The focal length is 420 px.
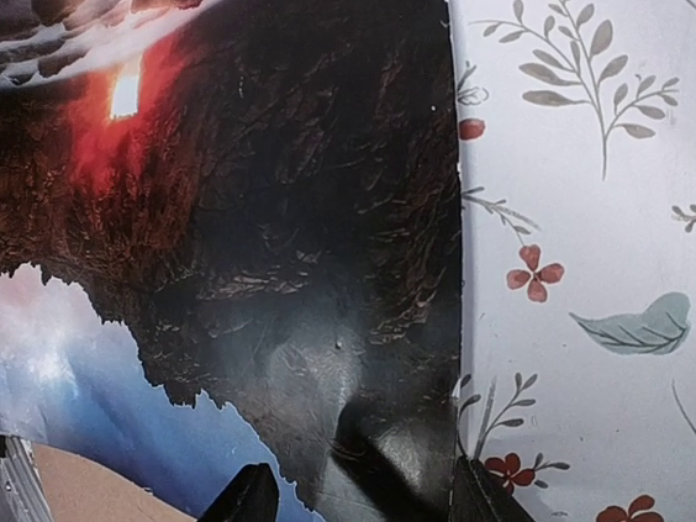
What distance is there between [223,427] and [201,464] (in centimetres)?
2.2

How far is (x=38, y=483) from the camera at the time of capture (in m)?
0.231

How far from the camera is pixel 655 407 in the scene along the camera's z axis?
73mm

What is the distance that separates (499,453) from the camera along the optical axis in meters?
0.090

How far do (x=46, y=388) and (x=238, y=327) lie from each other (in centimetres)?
16.8

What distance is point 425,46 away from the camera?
10.2 centimetres

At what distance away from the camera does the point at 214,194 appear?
0.134 metres

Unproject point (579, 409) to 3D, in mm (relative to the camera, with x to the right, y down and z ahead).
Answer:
(53, 34, 82)

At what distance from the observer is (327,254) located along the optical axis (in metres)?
0.113

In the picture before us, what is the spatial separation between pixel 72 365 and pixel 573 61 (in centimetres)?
24.0

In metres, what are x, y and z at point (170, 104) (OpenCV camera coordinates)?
(-0.070, -0.062, 0.149)

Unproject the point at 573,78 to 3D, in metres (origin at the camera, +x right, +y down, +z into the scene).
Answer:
(0.054, -0.044, 0.085)

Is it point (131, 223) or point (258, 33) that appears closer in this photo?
point (258, 33)

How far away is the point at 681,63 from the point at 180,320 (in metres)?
0.169

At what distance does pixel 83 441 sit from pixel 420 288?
0.196 meters

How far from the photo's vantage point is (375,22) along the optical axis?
0.109 meters

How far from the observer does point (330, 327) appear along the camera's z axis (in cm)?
11.1

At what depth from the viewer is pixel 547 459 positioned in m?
0.084

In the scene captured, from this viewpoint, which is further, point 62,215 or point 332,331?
point 62,215

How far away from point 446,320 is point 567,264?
0.103 feet

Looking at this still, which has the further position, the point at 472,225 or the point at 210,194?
the point at 210,194

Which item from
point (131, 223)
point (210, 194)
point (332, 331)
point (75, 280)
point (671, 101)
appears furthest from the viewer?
point (75, 280)

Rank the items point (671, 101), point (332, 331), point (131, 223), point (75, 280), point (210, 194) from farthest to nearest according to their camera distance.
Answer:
1. point (75, 280)
2. point (131, 223)
3. point (210, 194)
4. point (332, 331)
5. point (671, 101)
